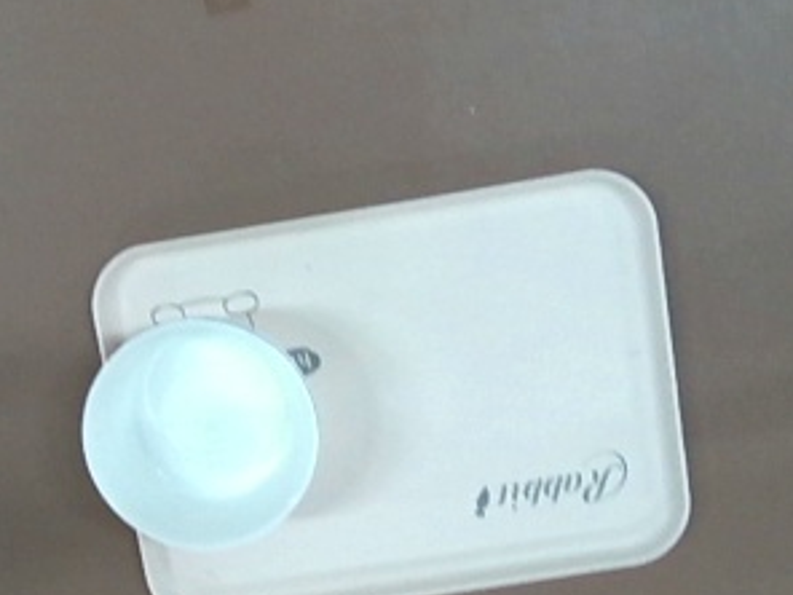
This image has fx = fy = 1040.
Q1. I need the width of the cup. [cm] Tell me briefly.
A1. Looks like 12.1 cm.

Q2. I'd like the distance from the camera to the cup. [cm] Tell me briefly.
A2. 56.5 cm.

